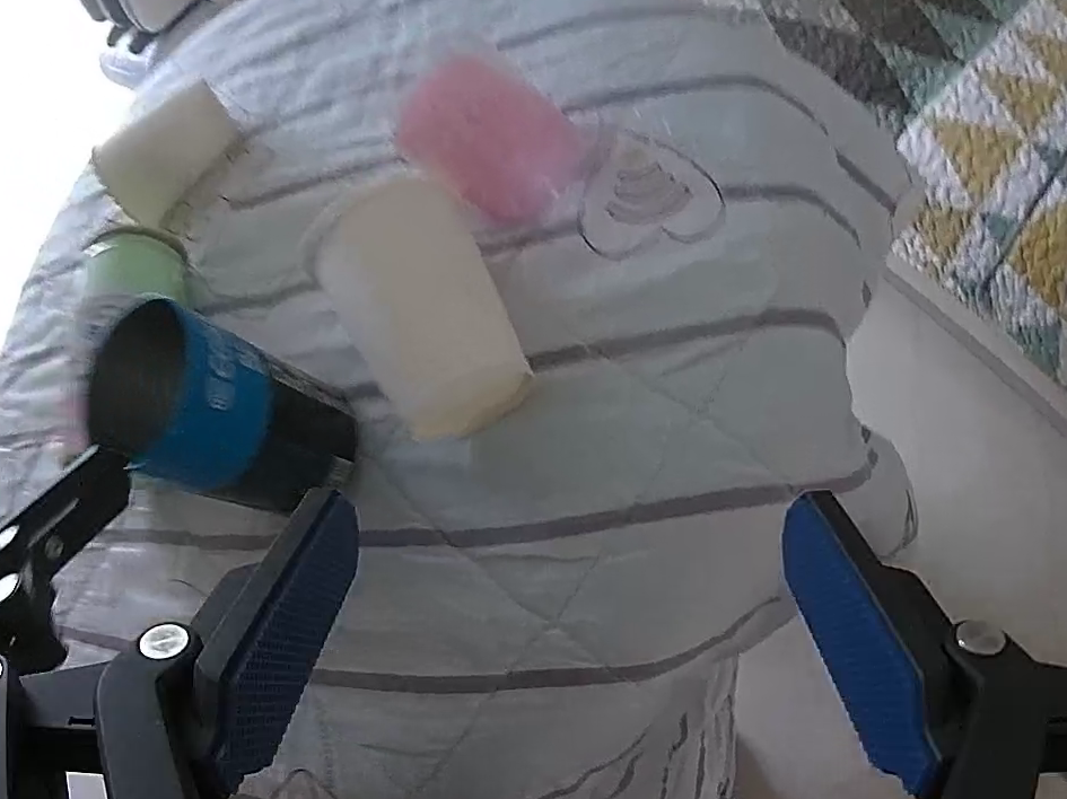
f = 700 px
The white paper cup at <394, 255> is fixed in place; which horizontal direction should the blue metal cup at <199, 407> be shifted to reach it?
1: left
2: right
2
Toward which side of the frame must the blue metal cup at <199, 407> be moved to get to the pink cup at <481, 128>? Pick left or right.
1: left
2: right
2
Quick one: the white paper cup at <394, 255> narrower than 10 centimetres?
1: No
2: Yes
2
is the blue metal cup at <199, 407> down or up from the white paper cup at <394, 255> in the photo? pick one
1: up
2: down
2
